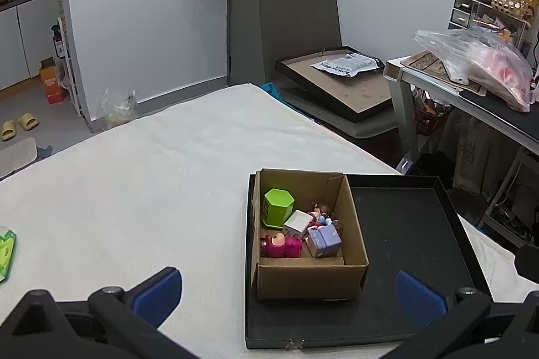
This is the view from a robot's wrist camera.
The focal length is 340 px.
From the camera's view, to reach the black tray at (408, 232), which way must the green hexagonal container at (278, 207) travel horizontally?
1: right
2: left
1
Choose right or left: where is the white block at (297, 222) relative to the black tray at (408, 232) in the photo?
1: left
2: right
1
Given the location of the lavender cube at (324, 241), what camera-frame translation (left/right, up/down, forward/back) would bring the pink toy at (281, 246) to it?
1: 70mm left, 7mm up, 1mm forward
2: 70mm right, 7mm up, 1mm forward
2
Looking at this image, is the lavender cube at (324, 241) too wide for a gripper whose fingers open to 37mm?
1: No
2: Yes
2
